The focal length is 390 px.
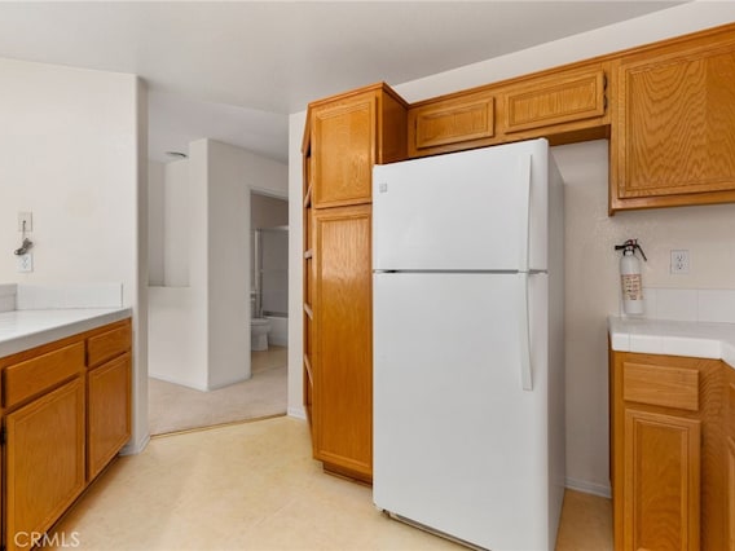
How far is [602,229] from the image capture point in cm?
197

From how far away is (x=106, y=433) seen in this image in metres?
2.12

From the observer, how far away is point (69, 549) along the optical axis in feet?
5.41

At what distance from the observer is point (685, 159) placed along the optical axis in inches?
63.2

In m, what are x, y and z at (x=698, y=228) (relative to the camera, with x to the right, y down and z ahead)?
(1.56, -0.22, 1.79)

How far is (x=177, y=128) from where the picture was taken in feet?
11.8

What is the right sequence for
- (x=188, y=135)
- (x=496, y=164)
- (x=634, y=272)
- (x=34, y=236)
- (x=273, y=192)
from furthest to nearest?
1. (x=273, y=192)
2. (x=188, y=135)
3. (x=34, y=236)
4. (x=634, y=272)
5. (x=496, y=164)

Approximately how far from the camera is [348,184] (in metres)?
2.08

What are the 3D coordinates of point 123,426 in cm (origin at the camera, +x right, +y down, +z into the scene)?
(-144, 90, 234)

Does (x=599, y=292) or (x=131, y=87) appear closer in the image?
(x=599, y=292)

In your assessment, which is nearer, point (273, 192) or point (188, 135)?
point (188, 135)

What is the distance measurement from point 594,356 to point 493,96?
57.8 inches

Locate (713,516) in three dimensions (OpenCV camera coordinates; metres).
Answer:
(1.17, 0.81, 1.27)

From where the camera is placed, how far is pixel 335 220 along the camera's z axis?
2137mm

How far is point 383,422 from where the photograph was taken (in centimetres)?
177

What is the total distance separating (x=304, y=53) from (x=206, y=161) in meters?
2.01

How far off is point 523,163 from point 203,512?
2133 mm

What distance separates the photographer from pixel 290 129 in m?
3.17

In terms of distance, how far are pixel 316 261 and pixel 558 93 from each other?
1495 mm

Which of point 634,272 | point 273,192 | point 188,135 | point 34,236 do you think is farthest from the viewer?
point 273,192

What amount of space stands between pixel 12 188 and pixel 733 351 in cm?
355

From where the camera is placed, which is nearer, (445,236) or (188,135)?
(445,236)

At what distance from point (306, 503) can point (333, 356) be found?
29.0 inches
